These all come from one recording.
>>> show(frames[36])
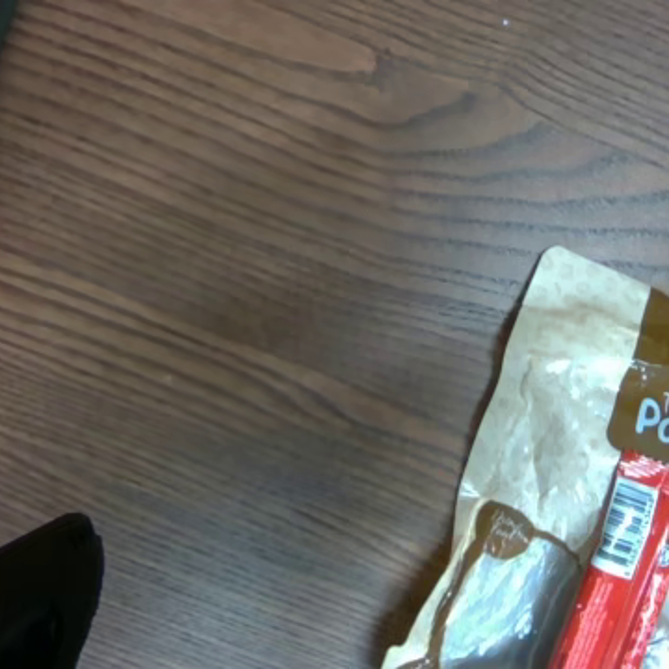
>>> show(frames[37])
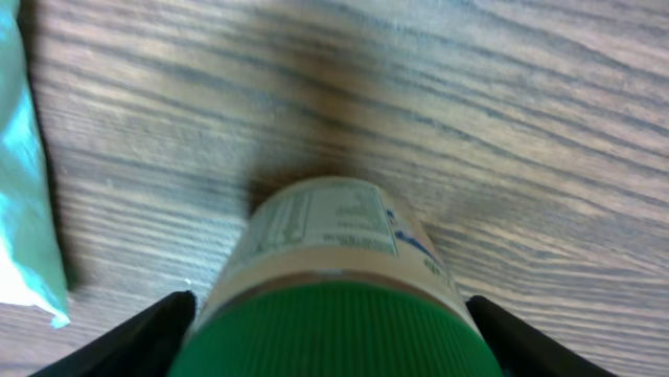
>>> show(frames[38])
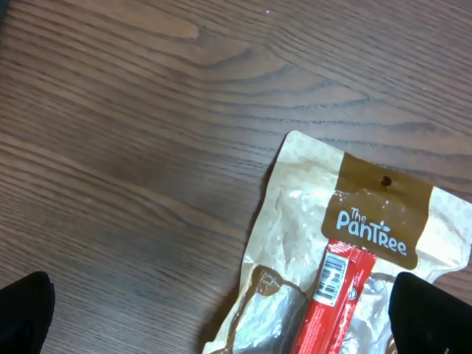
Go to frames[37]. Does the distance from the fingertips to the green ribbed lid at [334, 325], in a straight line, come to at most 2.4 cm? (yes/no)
no
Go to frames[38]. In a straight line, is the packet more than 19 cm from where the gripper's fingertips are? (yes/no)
no
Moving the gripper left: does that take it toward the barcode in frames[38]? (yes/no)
no
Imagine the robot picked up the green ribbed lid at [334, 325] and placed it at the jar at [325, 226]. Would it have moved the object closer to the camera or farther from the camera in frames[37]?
farther
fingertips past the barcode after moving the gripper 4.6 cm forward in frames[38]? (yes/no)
no
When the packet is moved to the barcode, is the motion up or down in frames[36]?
down
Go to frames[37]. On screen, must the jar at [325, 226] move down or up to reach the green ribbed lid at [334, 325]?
down
